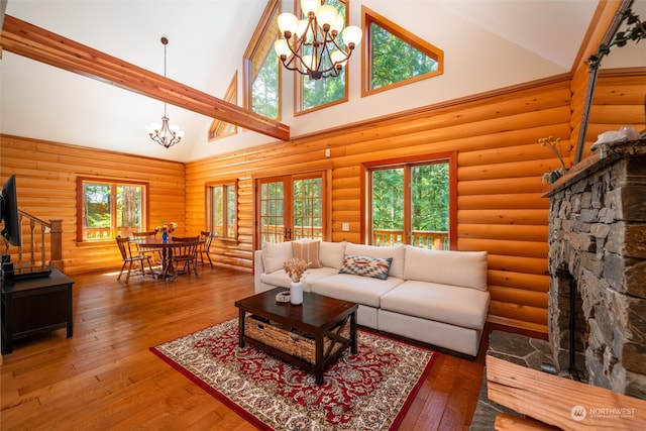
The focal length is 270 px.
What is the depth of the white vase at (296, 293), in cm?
257.2
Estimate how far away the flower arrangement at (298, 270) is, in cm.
257.4
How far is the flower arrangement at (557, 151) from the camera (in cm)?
227.0
